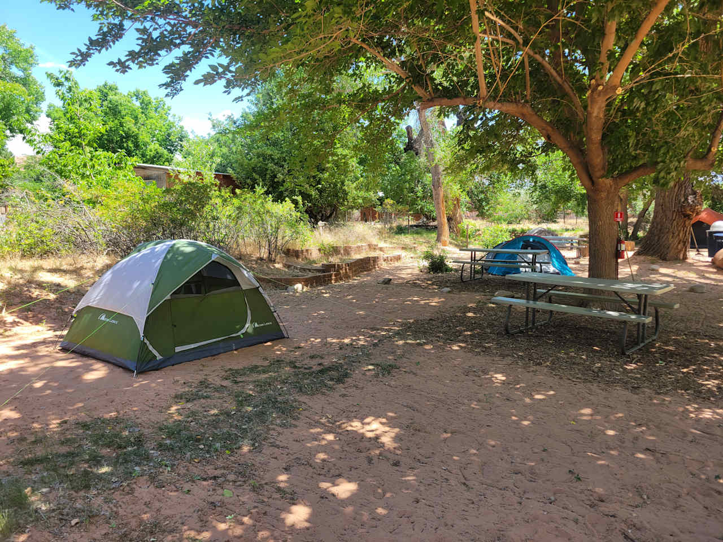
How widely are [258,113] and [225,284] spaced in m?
4.76

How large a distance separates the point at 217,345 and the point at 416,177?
21846 mm

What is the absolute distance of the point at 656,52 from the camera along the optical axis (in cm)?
646

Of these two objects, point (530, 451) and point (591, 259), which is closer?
point (530, 451)

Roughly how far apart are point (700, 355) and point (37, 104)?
40.0 meters

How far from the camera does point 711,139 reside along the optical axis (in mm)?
6836

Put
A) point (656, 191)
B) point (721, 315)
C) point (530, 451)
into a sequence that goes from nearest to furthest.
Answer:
point (530, 451) < point (721, 315) < point (656, 191)

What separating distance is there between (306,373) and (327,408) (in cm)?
104

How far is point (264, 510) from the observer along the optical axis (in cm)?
283

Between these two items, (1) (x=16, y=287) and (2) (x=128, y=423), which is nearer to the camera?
(2) (x=128, y=423)

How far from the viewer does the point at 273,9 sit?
7.09m

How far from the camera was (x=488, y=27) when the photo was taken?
6.19m

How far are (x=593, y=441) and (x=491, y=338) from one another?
316 cm

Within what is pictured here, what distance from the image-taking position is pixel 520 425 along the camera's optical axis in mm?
4074

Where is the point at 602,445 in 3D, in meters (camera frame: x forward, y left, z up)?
(3.70, -2.03, -1.47)

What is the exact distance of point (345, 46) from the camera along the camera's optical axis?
6867 mm

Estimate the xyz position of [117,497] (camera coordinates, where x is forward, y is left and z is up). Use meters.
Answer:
(2.85, 1.58, -1.47)

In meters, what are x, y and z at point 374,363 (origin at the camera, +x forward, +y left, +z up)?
(5.85, -0.18, -1.23)

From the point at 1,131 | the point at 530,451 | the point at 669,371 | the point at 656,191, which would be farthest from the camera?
the point at 656,191

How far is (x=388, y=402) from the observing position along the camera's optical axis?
15.1ft

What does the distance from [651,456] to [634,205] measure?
1825 inches

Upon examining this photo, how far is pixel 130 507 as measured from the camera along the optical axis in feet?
9.07

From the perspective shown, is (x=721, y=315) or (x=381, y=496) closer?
(x=381, y=496)
